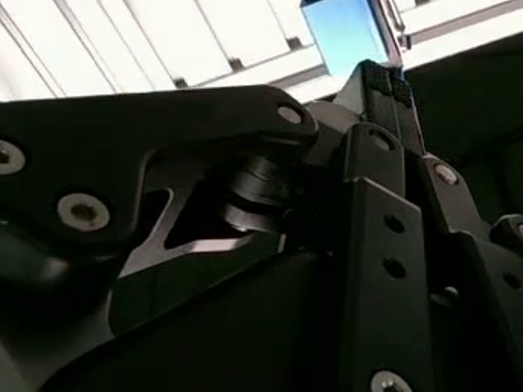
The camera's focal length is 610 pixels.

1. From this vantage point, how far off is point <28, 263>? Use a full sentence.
The photo places point <28, 263> at a depth of 2.8in.
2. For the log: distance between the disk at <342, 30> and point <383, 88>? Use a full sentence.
The 3D distance between the disk at <342, 30> and point <383, 88> comes to 1.7in.
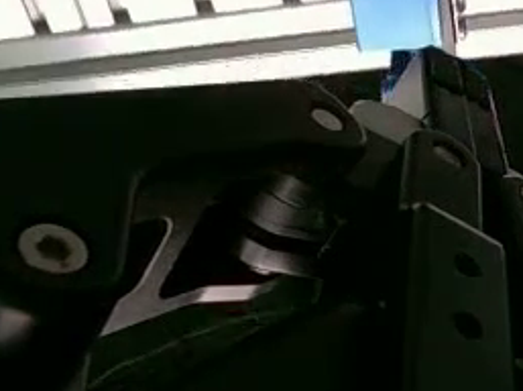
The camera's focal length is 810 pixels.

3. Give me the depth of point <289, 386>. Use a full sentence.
The distance from the camera to point <289, 386> comes out to 3.1in.
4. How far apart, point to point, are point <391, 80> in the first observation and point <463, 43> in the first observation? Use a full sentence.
As the crow flies, point <391, 80> in the first observation to point <463, 43> in the first observation is 8.4in.
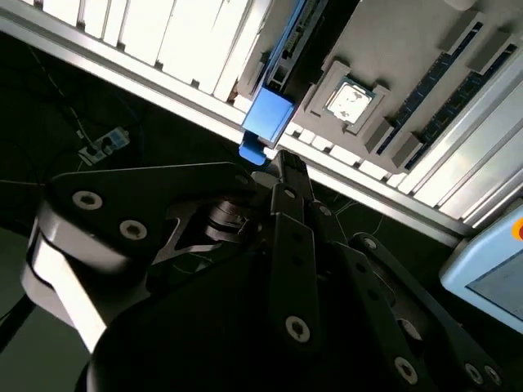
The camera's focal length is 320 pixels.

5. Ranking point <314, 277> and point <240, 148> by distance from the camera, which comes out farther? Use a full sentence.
Between point <314, 277> and point <240, 148>, the one lying at greater depth is point <240, 148>.
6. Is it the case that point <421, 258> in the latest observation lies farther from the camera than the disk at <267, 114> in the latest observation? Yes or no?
yes
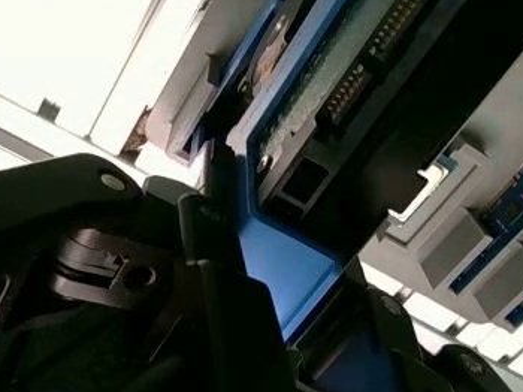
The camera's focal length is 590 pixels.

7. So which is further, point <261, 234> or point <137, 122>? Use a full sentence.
In terms of distance to the camera, between point <261, 234> and point <137, 122> the larger belongs to point <137, 122>.
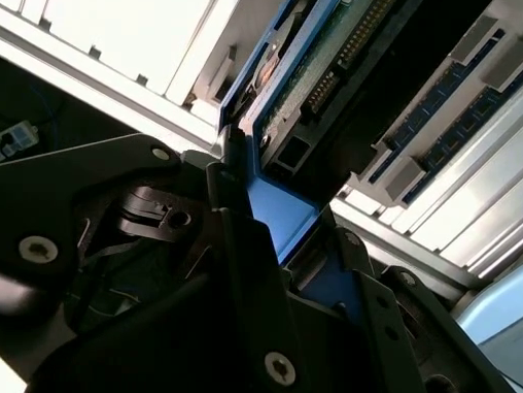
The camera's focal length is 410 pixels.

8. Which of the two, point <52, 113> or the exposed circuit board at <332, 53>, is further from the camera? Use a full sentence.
Of point <52, 113> and the exposed circuit board at <332, 53>, the one sitting further away is point <52, 113>.
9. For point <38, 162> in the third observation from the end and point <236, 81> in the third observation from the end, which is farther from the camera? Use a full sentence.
Seen from the camera, of point <38, 162> in the third observation from the end and point <236, 81> in the third observation from the end the further one is point <38, 162> in the third observation from the end.
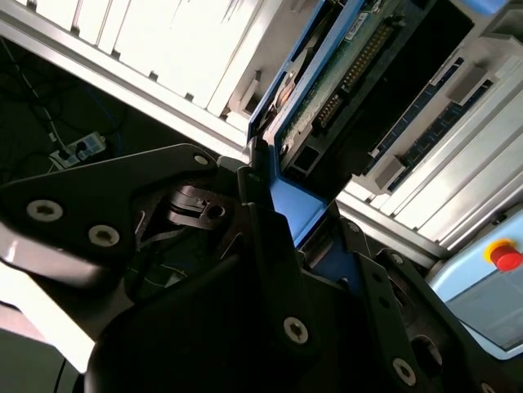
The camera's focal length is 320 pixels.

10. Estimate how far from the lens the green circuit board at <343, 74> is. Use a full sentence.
The green circuit board at <343, 74> is at a depth of 4.7in.
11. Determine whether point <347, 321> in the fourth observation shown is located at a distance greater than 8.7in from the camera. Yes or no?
no
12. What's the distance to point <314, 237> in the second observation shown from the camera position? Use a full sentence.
The distance from the camera to point <314, 237> in the second observation shown is 4.5in.
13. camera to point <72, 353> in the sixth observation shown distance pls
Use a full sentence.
The distance between the lens and point <72, 353> in the sixth observation shown is 2.6in.
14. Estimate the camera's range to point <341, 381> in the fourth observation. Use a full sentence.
The camera depth at point <341, 381> in the fourth observation is 4.4in.
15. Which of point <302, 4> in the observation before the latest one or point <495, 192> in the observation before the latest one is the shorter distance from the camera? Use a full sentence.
The nearer to the camera, of point <302, 4> in the observation before the latest one and point <495, 192> in the observation before the latest one, is point <302, 4> in the observation before the latest one.
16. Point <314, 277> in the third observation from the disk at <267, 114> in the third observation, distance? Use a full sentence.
The vector from point <314, 277> in the third observation to the disk at <267, 114> in the third observation has a length of 4.7in.
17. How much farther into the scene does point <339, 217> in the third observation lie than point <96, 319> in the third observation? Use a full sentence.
With point <96, 319> in the third observation set to zero depth, point <339, 217> in the third observation sits at 54.5in.
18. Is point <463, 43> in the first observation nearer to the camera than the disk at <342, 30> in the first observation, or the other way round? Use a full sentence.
Between the disk at <342, 30> in the first observation and point <463, 43> in the first observation, the one that comes first in depth is the disk at <342, 30> in the first observation.
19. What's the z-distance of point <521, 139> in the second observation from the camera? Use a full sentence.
The camera sees point <521, 139> in the second observation at a depth of 50.9in.
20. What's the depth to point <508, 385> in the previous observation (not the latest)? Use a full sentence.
The z-distance from the camera to point <508, 385> in the previous observation (not the latest) is 3.8in.
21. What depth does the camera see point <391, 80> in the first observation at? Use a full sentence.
The camera sees point <391, 80> in the first observation at a depth of 6.0in.
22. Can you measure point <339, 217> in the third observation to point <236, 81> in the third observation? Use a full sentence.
Point <339, 217> in the third observation and point <236, 81> in the third observation are 47.4in apart.
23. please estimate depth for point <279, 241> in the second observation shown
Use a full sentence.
Relative to the camera, point <279, 241> in the second observation shown sits at a depth of 4.4in.
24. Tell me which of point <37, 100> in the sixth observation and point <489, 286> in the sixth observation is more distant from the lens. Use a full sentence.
From the camera's viewpoint, the farther of point <37, 100> in the sixth observation and point <489, 286> in the sixth observation is point <37, 100> in the sixth observation.
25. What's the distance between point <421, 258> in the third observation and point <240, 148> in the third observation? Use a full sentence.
In the real scene, point <421, 258> in the third observation and point <240, 148> in the third observation are separated by 64.1in, point to point.
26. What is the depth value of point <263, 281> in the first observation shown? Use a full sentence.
Relative to the camera, point <263, 281> in the first observation shown sits at a depth of 3.3in.
